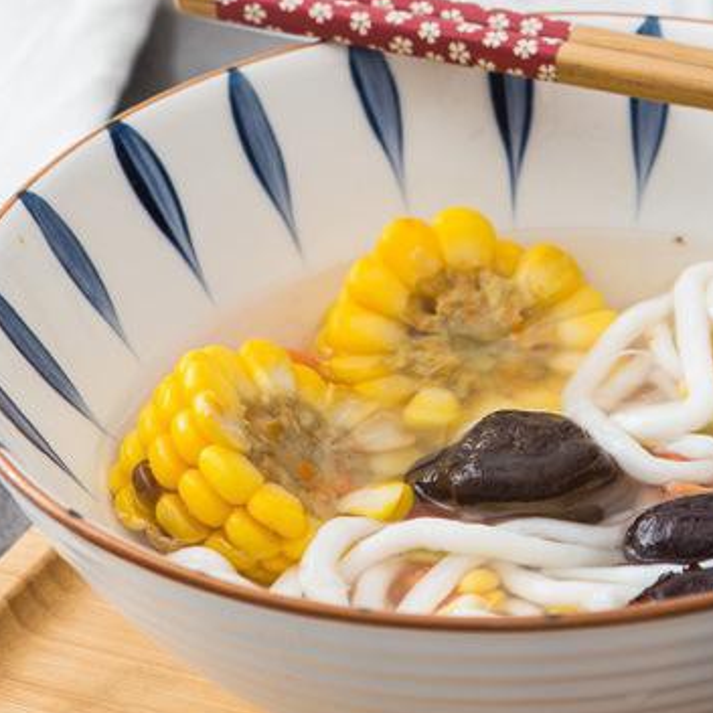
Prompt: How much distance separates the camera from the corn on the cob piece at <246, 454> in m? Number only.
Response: 0.634

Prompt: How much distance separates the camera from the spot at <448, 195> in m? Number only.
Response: 0.699

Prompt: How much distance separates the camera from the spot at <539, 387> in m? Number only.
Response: 0.679

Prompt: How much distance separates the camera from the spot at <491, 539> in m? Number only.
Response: 0.608

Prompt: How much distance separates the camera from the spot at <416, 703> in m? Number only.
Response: 0.537

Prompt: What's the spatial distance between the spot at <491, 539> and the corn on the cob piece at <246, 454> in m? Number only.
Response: 0.052

